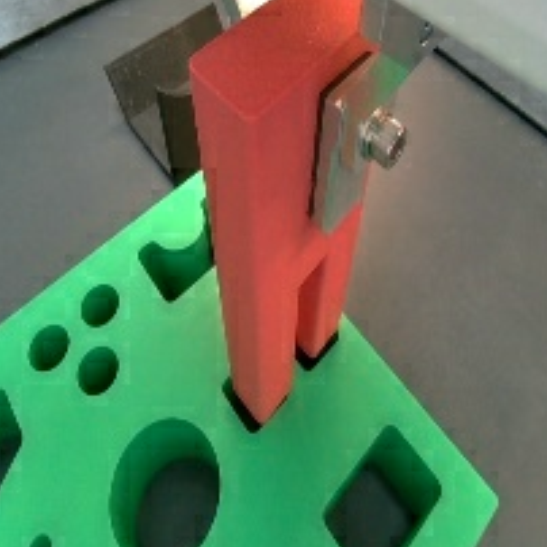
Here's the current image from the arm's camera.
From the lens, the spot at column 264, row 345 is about 16.7 centimetres away.
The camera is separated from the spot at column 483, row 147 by 38.2 centimetres.
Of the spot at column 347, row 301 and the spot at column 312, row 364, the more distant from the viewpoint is the spot at column 347, row 301.
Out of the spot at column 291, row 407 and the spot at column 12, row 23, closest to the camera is the spot at column 291, row 407.
